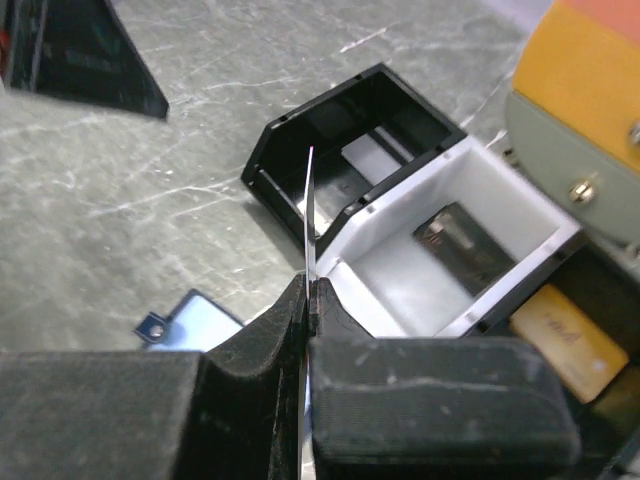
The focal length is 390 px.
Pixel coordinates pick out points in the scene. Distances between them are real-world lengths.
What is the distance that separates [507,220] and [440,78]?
23.3 cm

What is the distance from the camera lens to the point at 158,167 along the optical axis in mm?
431

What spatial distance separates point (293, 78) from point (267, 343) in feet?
1.528

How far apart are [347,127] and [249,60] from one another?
0.603 feet

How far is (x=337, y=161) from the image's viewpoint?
16.99 inches

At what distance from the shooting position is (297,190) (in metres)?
0.416

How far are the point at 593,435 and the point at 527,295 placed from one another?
109mm

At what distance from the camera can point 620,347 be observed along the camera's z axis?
1.085 feet

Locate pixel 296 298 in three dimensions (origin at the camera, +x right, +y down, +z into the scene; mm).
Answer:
(-9, 18, 119)

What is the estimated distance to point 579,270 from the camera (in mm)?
321

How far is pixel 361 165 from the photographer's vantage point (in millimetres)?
427

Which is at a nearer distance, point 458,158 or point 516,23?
point 458,158

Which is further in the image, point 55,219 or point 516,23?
point 516,23

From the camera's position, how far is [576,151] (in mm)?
341

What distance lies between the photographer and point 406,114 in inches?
15.85

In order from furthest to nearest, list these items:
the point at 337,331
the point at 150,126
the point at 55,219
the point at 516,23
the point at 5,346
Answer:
1. the point at 516,23
2. the point at 150,126
3. the point at 55,219
4. the point at 5,346
5. the point at 337,331

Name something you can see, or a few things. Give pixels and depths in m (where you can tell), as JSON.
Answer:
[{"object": "three-compartment tray", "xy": [500, 285], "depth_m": 0.291}, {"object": "thin credit card", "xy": [311, 215]}, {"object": "tan-gold card", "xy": [565, 338], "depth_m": 0.339}]

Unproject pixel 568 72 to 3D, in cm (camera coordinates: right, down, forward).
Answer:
(19.1, -13.1, 30.8)
